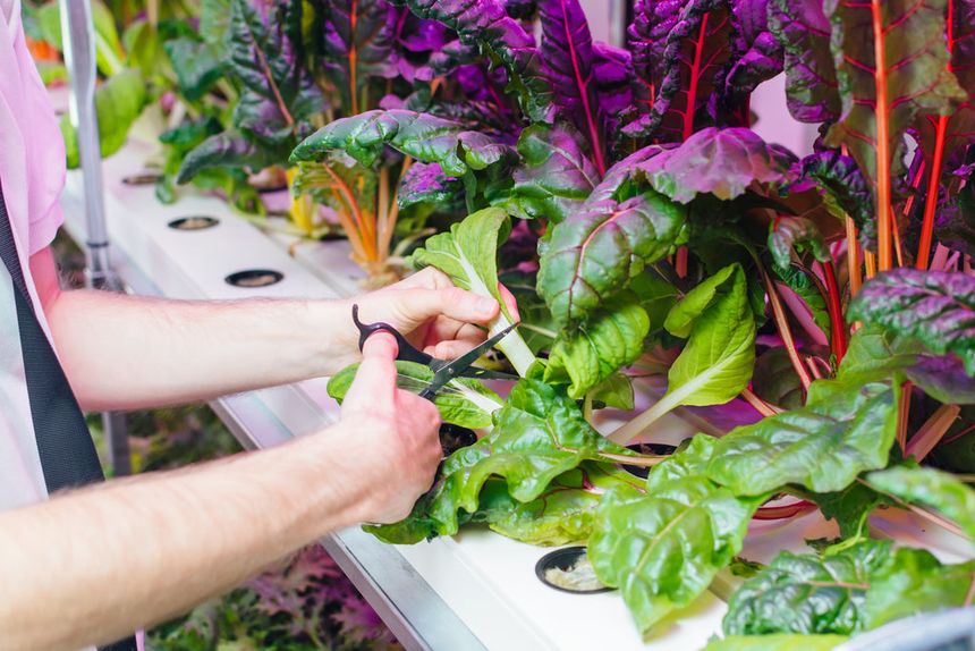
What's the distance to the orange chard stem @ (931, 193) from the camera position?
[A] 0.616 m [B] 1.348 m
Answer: B
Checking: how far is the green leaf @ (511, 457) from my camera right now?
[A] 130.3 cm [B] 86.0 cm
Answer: A
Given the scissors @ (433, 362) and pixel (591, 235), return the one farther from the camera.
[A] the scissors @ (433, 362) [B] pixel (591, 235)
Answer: A
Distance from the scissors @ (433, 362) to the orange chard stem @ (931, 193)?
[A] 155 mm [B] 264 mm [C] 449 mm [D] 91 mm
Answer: C
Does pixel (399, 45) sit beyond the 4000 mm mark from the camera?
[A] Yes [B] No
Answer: B
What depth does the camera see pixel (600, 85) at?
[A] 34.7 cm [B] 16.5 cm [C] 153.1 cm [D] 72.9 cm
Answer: C
